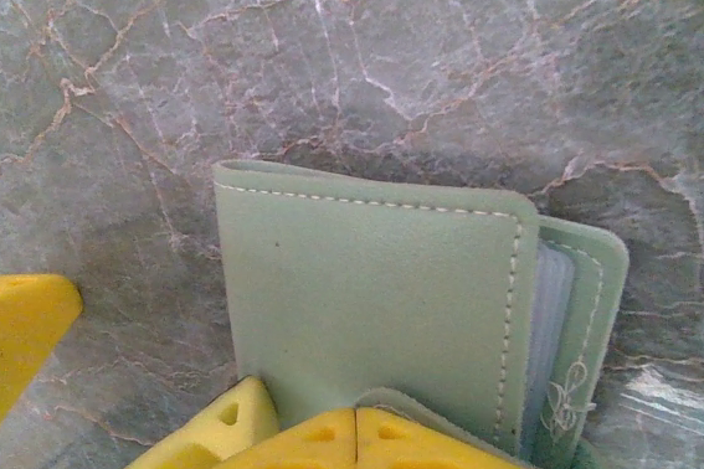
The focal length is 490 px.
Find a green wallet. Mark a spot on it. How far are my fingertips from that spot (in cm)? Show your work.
Where the fingertips would meet: pixel (358, 430), depth ~ 9.3 cm
Green wallet: pixel (366, 283), depth ~ 8.7 cm
Ahead = object depth - fingertip depth = 8.7 - 9.3 = -0.6 cm
Right of the fingertips ~ 0.2 cm
Down from the fingertips ~ -2.9 cm
Distance = sqrt(ahead**2 + right**2 + down**2) = sqrt((-0.6)**2 + 0.2**2 + (-2.9)**2) = 3.0 cm
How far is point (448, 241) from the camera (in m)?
0.077
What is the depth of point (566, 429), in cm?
8.6
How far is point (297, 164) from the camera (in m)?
0.108
